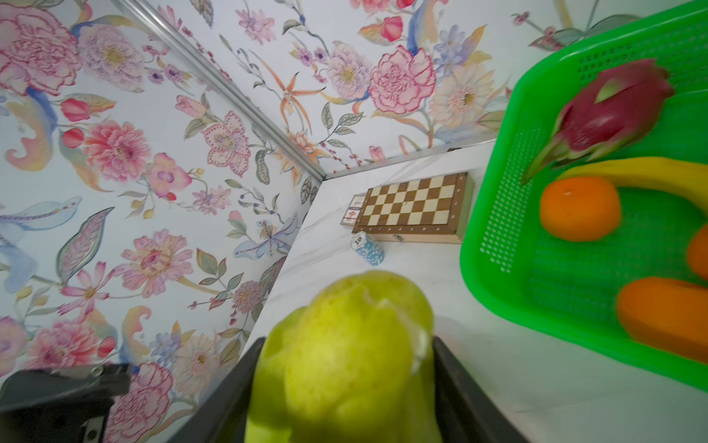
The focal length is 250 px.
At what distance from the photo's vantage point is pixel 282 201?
844mm

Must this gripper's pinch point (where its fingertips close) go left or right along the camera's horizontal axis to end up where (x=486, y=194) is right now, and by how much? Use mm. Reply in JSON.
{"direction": "right", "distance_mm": 184}

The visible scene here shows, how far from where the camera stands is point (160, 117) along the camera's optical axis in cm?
62.9

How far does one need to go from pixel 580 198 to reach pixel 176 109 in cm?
83.6

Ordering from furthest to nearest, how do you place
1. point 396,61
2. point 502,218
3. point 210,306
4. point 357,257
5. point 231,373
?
point 210,306 > point 357,257 > point 396,61 > point 502,218 > point 231,373

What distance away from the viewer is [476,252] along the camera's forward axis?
11.70 inches

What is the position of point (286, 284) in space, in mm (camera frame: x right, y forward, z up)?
(-164, 695, -195)

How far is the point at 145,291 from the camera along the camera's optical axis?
0.593m

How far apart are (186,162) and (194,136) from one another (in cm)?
7.1

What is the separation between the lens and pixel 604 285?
27.1cm

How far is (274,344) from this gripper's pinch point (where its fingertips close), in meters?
0.025

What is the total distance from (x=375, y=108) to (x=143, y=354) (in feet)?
2.555

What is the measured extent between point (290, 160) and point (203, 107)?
0.289m

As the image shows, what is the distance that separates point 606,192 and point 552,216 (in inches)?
2.03

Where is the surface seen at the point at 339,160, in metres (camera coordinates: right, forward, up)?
(-0.017, 0.827, 0.154)

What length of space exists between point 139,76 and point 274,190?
0.424 metres

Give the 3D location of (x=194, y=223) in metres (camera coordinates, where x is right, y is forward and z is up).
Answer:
(-0.405, 0.671, -0.036)

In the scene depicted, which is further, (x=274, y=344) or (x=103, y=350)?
(x=103, y=350)

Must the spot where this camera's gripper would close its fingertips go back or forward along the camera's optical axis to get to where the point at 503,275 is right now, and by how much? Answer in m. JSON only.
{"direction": "forward", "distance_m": 0.218}

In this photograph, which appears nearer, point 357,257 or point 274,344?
point 274,344

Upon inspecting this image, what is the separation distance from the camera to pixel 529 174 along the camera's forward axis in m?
0.343

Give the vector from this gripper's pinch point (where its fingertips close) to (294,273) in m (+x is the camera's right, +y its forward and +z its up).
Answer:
(-0.140, 0.602, -0.118)

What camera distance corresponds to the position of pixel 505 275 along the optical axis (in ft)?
1.030

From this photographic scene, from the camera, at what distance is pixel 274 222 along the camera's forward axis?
32.40 inches

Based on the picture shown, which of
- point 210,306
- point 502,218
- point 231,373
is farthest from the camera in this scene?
point 210,306

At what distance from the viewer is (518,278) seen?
0.323 metres

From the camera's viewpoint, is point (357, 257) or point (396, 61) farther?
point (357, 257)
